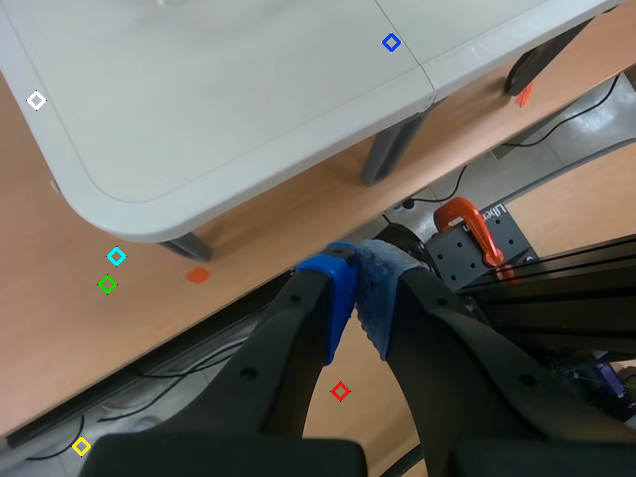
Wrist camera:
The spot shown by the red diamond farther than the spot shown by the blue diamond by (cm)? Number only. 16.3
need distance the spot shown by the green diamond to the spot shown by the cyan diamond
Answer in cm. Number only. 3.6
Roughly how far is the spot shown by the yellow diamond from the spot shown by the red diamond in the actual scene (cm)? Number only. 106.4
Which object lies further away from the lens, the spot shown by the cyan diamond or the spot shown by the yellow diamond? spot shown by the yellow diamond
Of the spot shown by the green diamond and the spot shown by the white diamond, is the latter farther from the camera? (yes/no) no
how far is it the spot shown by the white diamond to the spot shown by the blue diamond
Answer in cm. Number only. 26.2
